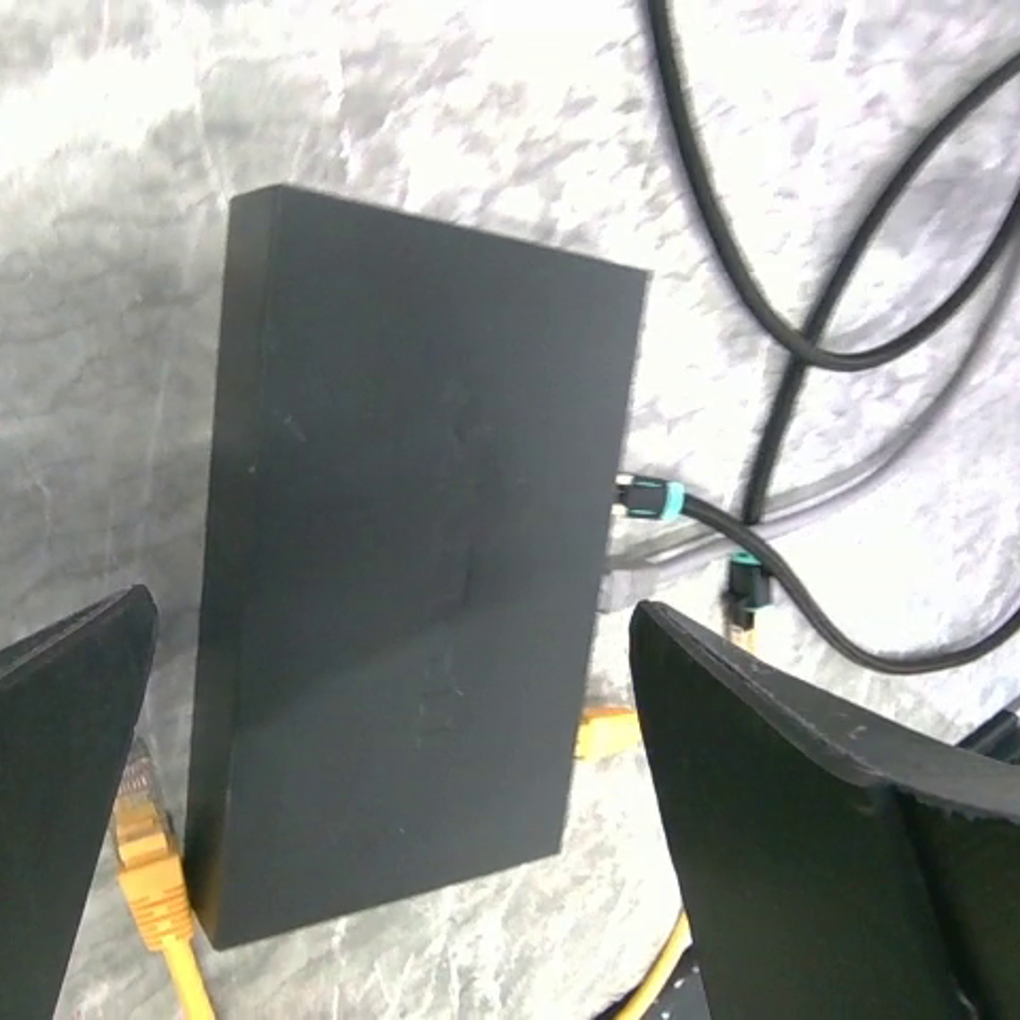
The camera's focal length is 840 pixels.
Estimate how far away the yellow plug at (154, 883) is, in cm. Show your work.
Physical size ≈ 1.3 cm
Edge pixels: (124, 891), (184, 877)
Size in pixels = √((184 - 124)² + (891 - 877)²) = 62 px
Depth = focal length × physical size / size in pixels = 840 × 1.3 / 62 = 17.6 cm
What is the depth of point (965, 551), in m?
0.385
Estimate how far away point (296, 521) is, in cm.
16.5
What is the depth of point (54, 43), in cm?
14.8
